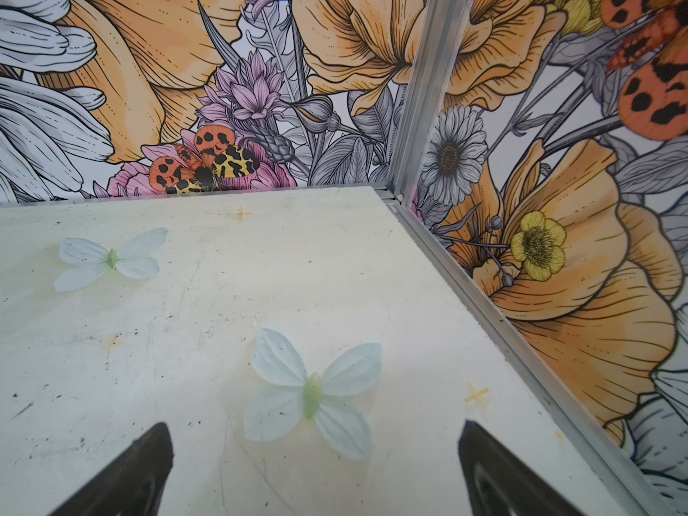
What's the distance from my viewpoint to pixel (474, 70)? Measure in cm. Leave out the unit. 37.5
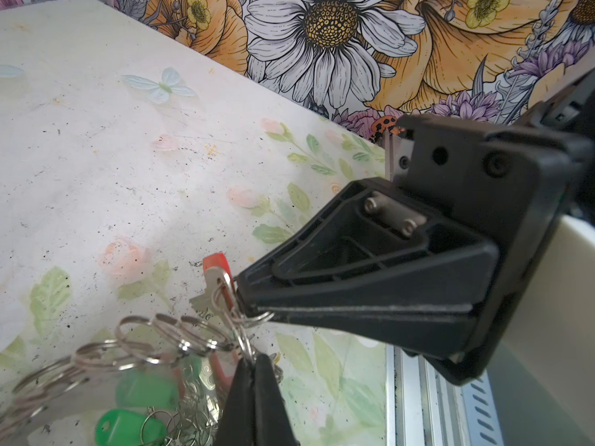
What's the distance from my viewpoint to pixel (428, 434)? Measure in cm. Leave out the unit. 28.9
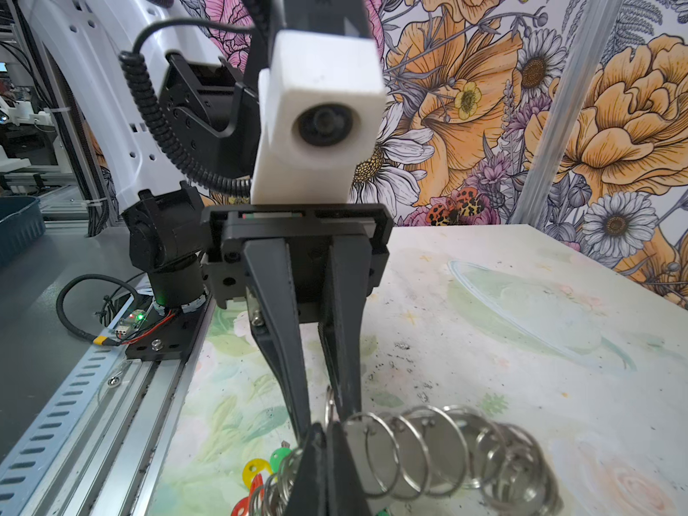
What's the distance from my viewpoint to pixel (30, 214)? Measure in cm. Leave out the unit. 51.3
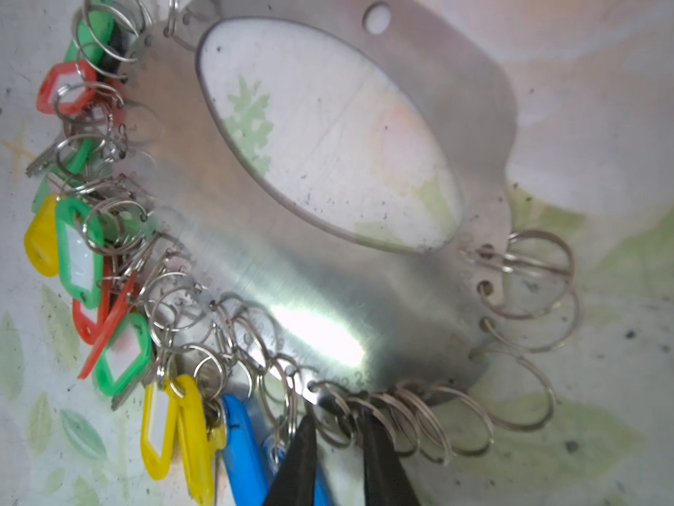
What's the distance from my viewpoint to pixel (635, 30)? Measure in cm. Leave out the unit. 7.4
